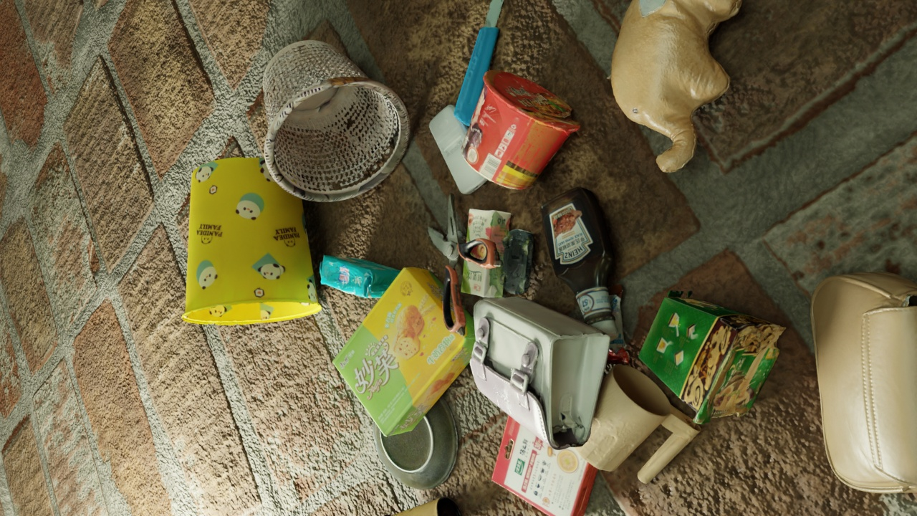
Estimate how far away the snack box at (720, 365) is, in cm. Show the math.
Edge pixels: (647, 334), (765, 382)
Physical size ≈ 14.1 cm
Size in the image = √((765 - 647)² + (382 - 334)²) = 127 px
Focal length ≈ 660 px
Distance from the camera = focal length × physical size / size in the image = 660 × 14.1 / 127 = 73.3 cm
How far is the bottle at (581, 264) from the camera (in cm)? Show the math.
Edge pixels: (577, 187), (612, 341)
Physical size ≈ 19.9 cm
Size in the image = √((612 - 577)² + (341 - 187)²) = 158 px
Distance from the camera = focal length × physical size / size in the image = 660 × 19.9 / 158 = 83.1 cm
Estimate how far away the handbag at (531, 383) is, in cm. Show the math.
Edge pixels: (551, 309), (551, 447)
Physical size ≈ 17.4 cm
Size in the image = 447 - 309 = 138 px
Distance from the camera = focal length × physical size / size in the image = 660 × 17.4 / 138 = 83.2 cm
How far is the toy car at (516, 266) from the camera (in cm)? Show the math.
Edge pixels: (519, 229), (516, 294)
Physical size ≈ 9.1 cm
Size in the image = √((519 - 516)² + (294 - 229)²) = 65 px
Distance from the camera = focal length × physical size / size in the image = 660 × 9.1 / 65 = 92.4 cm
